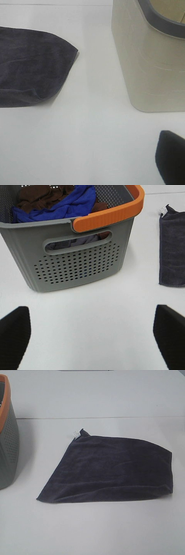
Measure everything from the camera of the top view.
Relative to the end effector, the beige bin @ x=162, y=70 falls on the right.
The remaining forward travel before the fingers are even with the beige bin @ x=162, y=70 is 19.9 centimeters.
